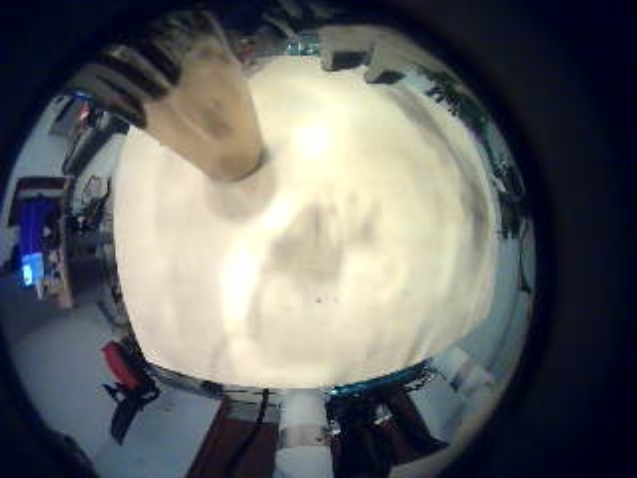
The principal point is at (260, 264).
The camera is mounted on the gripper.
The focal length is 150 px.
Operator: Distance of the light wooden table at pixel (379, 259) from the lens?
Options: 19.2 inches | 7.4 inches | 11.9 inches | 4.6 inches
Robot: 7.4 inches
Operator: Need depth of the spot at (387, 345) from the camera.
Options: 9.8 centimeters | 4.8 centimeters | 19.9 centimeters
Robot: 19.9 centimeters
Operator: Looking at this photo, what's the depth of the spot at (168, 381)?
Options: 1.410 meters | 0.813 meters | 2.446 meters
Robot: 1.410 meters
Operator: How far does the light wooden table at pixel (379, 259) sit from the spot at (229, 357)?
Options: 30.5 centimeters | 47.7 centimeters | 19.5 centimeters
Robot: 30.5 centimeters
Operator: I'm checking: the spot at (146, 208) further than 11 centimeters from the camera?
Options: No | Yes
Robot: Yes
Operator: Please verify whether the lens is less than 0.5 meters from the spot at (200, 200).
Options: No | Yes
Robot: Yes
